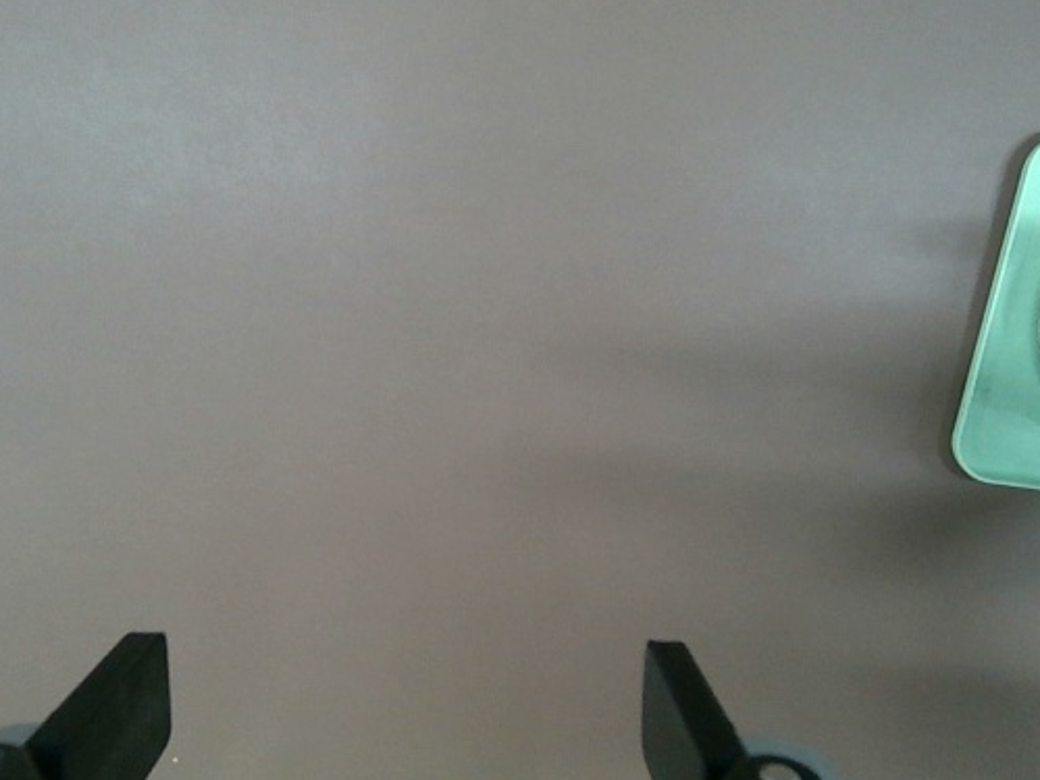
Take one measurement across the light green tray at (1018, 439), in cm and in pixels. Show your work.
Physical size ≈ 25.6 cm
Edges: (1034, 150), (1034, 487)
Apparent size = 487 - 150 = 337 px
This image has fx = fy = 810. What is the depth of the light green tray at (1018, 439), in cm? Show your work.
Distance from the camera = focal length * physical size / apparent size = 810 * 25.6 / 337 = 61.5 cm
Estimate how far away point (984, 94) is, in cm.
57.3
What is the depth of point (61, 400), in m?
0.60
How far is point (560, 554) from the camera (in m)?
0.63
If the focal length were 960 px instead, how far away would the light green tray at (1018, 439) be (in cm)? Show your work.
Distance from the camera = focal length * physical size / apparent size = 960 * 25.6 / 337 = 72.9 cm
